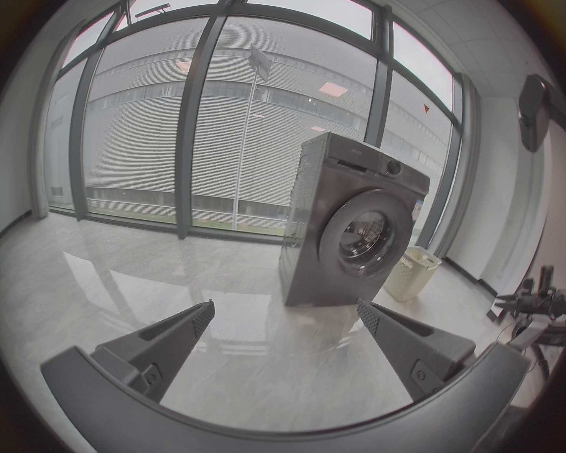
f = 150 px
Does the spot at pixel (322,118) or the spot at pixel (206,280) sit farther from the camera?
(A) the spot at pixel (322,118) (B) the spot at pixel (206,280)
(A) the spot at pixel (322,118)
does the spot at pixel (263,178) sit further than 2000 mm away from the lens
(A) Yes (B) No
(B) No
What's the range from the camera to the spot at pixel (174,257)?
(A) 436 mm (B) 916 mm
(B) 916 mm
